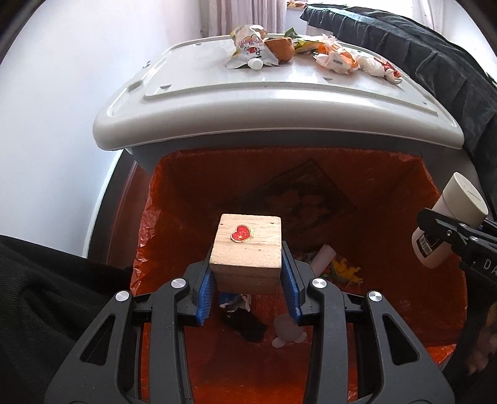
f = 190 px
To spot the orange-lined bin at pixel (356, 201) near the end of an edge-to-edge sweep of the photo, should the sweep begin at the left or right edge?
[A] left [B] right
A
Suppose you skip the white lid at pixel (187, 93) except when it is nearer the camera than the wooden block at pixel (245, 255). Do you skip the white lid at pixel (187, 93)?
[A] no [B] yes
B
